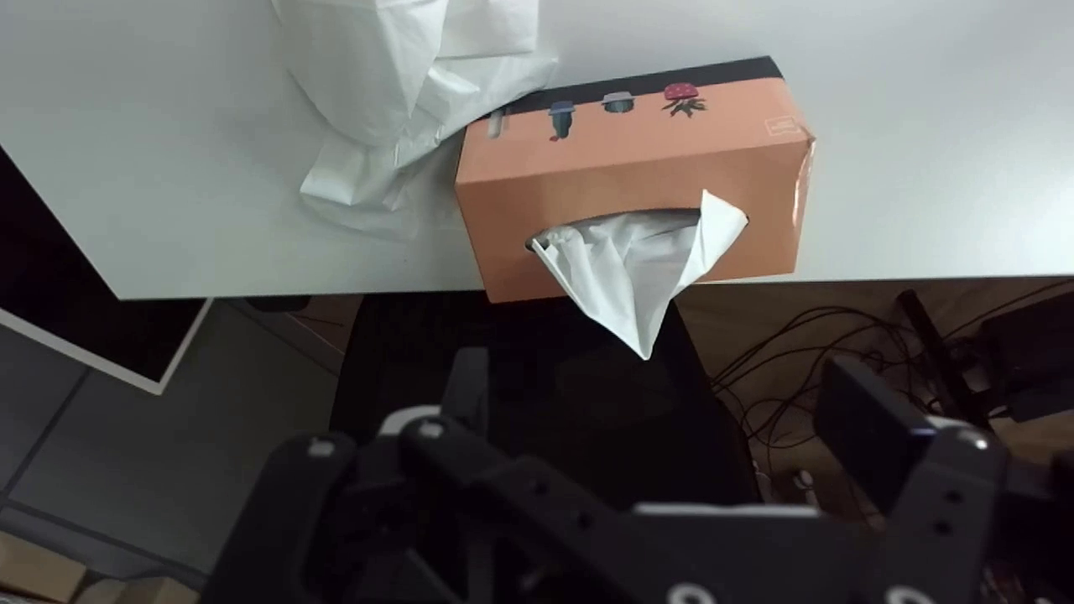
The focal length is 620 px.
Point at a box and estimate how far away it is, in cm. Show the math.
Location: (617, 145)
Edge pixels: (461, 212), (811, 159)
Span in the image = sqrt((811 - 461)^2 + (212 - 159)^2) = 354 px
Real span: about 23.2 cm
Distance from the camera = focal length * real span / span in the image = 620 * 23.2 / 354 = 40.6 cm
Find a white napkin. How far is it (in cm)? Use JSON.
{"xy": [624, 258], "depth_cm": 42.0}
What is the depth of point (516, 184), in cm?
41.1
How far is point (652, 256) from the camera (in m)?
0.414
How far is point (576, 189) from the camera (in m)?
0.412
